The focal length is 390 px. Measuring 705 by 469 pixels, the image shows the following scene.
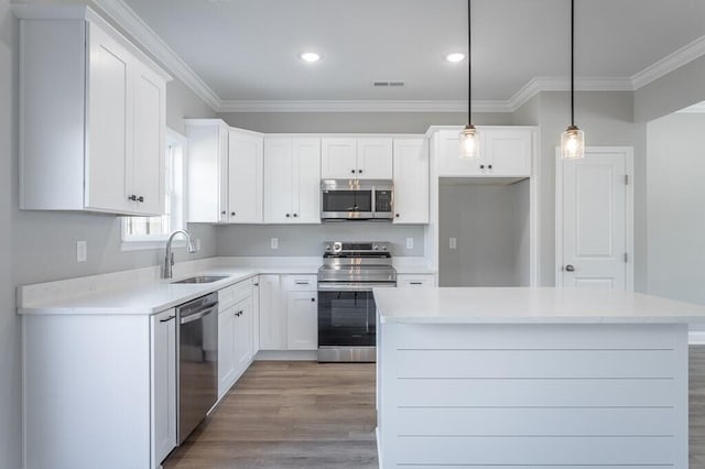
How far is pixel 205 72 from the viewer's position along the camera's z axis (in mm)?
3543

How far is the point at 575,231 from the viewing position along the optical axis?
3.72 metres

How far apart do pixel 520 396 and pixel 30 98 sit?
2688 millimetres

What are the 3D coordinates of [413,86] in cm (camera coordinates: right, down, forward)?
(60, -146, 386)

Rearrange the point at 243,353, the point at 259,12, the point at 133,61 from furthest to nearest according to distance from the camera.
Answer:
the point at 243,353, the point at 259,12, the point at 133,61

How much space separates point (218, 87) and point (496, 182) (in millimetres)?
3035

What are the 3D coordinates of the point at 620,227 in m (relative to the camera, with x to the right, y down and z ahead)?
(2.56, -0.07, 3.73)

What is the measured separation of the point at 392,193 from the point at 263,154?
1410 mm

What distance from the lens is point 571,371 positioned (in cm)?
181

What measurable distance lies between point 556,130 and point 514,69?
0.75 m

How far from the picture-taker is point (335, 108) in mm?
4359

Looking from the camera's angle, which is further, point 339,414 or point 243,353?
point 243,353

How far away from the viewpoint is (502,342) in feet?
5.93

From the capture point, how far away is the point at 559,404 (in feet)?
5.95

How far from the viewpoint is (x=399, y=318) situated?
5.30 ft

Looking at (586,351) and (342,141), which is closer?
(586,351)

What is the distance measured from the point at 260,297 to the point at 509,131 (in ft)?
9.62

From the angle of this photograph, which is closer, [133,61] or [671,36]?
[133,61]

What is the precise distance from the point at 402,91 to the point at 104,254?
3046 mm

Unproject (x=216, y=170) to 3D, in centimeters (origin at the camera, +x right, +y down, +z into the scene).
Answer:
(-128, -61, 369)

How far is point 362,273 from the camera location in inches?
150

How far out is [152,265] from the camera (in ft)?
9.68

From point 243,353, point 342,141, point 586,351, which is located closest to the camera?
point 586,351
